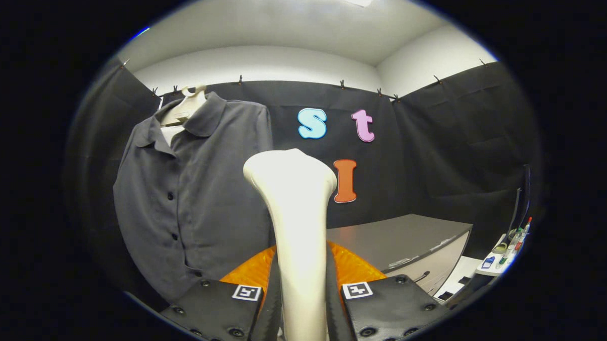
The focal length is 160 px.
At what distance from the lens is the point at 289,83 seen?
1102 mm

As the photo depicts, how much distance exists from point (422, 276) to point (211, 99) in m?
0.695

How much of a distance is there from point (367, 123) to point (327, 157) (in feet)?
1.583

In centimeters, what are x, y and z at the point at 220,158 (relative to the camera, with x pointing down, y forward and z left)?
(-2.8, 29.5, 16.4)

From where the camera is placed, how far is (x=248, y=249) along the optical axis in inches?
10.08

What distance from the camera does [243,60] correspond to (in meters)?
1.552

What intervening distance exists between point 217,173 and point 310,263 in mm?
265

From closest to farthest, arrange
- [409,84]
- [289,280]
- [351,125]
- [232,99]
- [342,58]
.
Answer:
1. [289,280]
2. [232,99]
3. [351,125]
4. [409,84]
5. [342,58]

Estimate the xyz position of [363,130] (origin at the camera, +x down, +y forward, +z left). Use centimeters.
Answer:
(-35.5, 115.8, -44.9)

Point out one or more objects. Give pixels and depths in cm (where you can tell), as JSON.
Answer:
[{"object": "pale hanger", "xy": [185, 107]}, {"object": "dark grey button-up shirt", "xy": [188, 190], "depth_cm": 26.4}, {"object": "grey table", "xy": [405, 240], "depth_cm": 35.5}, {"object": "small white tray", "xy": [504, 253]}, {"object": "garment steamer", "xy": [297, 216], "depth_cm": 11.5}]

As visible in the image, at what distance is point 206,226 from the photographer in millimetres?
256

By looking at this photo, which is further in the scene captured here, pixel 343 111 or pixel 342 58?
pixel 342 58

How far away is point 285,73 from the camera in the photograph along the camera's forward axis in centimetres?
165.1

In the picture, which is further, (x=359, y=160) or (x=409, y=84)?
(x=409, y=84)

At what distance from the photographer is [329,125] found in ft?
3.609

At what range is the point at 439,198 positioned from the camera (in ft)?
2.985

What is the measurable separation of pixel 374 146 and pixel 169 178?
123.7cm

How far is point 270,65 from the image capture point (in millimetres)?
1625
